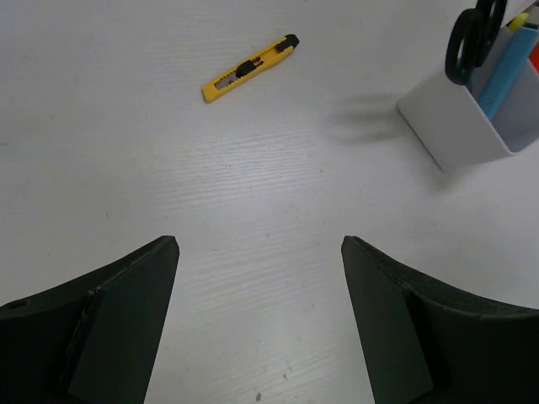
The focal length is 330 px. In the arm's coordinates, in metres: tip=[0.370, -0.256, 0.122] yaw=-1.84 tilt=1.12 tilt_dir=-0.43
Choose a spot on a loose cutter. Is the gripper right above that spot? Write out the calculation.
Loose cutter: at (249, 66)
Going straight down, the gripper lands at: (220, 255)
Gap right in the picture ≈ 0.017 m
Gap up in the picture ≈ 0.155 m
Picture right, in the arm's axes = (cos(yaw), sin(yaw)) = (cos(-1.84), sin(-1.84)) = (-0.266, -0.964)
Picture up, in the arm's axes = (-sin(yaw), cos(yaw)) = (0.964, -0.266)
Move = gap right × picture right + gap up × picture up = 0.017 × (-0.266, -0.964) + 0.155 × (0.964, -0.266) = (0.145, -0.058) m
New position = tip + move = (0.370, -0.256) + (0.145, -0.058) = (0.515, -0.314) m
Length of the move = √(0.145² + (-0.058)²) = 0.156 m
Lined up (within 0.02 m)? 0.156 ≥ 0.02, so no
